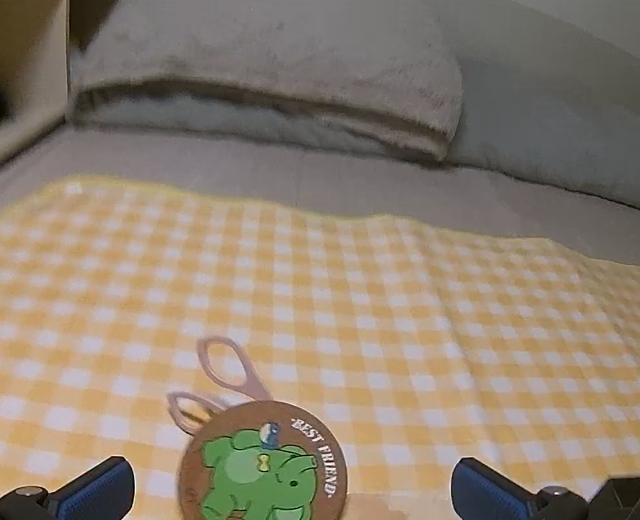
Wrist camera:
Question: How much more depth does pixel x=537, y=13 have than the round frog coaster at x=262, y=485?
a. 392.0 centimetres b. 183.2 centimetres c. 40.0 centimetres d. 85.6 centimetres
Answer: d.

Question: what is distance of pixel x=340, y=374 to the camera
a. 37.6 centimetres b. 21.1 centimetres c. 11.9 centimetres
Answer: a.

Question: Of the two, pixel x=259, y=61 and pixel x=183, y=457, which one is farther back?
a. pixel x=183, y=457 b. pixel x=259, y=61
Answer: b.

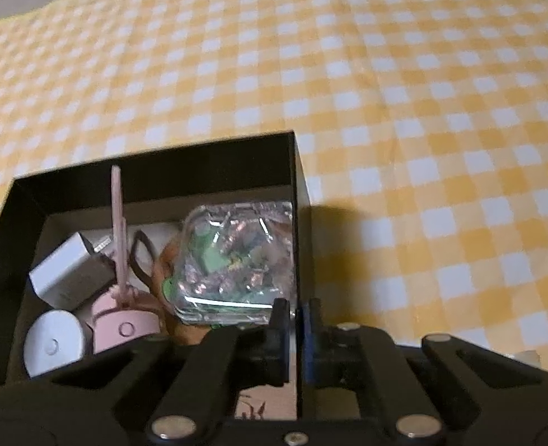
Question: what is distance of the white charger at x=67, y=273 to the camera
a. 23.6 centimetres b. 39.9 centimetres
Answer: a.

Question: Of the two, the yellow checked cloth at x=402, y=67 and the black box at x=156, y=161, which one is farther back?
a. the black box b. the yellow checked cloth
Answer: b.

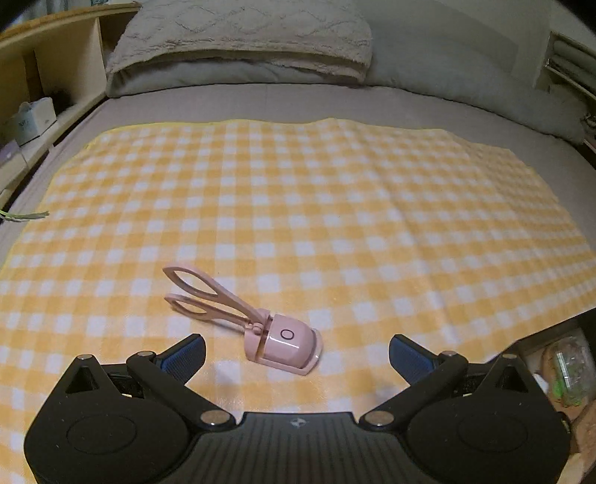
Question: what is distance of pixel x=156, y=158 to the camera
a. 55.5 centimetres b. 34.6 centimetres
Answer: b.

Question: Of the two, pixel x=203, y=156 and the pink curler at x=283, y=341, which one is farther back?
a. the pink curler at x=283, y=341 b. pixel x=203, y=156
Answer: b.

